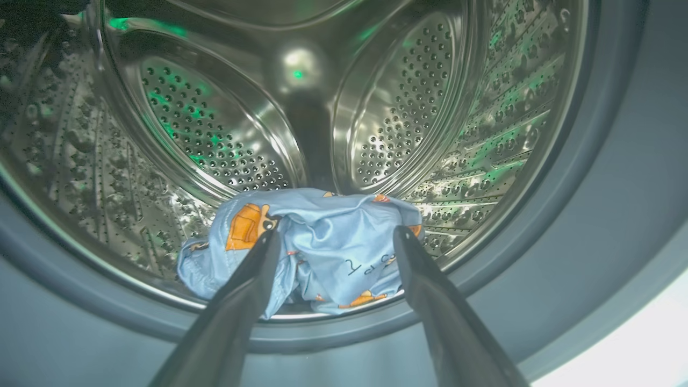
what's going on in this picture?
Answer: a gripper with two dark fingers is reaching into a washing machine drum, where a light blue piece of fabric with orange prints is lying.
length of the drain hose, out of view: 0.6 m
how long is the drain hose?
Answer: 0.6 m
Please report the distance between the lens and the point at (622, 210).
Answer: 0.103 m
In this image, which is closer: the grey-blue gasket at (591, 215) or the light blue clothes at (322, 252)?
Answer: The grey-blue gasket
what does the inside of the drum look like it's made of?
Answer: it looks like shiny metal, probably stainless steel.
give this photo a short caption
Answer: gripper reaching for laundry in a drum
